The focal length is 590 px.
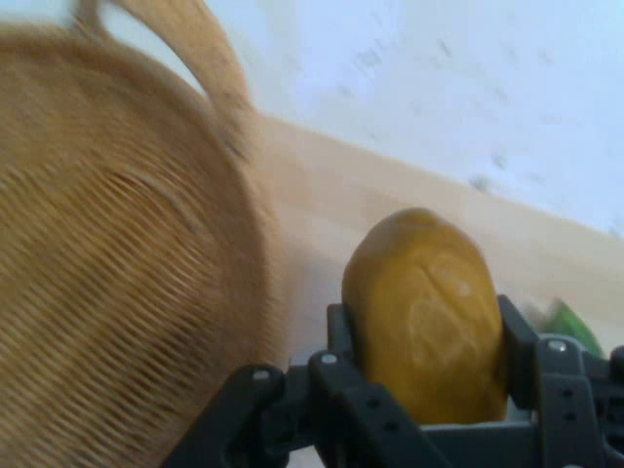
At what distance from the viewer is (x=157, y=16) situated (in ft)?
0.74

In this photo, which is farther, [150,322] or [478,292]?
[150,322]

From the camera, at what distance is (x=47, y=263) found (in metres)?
0.31

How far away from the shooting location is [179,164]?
304 mm

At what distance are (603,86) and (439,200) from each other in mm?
123

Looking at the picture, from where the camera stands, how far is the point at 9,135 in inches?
12.33

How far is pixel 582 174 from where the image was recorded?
338 millimetres

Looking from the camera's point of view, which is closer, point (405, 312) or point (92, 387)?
point (405, 312)

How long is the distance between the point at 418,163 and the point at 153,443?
0.20 meters

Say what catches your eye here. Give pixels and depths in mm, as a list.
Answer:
- rounded yellow-orange fruit [427, 310]: 151 mm

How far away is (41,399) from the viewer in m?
0.30

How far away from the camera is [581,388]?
114mm

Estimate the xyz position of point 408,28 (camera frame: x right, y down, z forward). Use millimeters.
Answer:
(57, -123, 356)

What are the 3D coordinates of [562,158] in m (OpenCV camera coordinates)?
(0.143, -0.043, 0.340)

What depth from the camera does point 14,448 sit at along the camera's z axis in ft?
0.97

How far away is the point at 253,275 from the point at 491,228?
0.14 metres

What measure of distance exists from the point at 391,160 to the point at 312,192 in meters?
0.05

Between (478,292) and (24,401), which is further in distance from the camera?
(24,401)
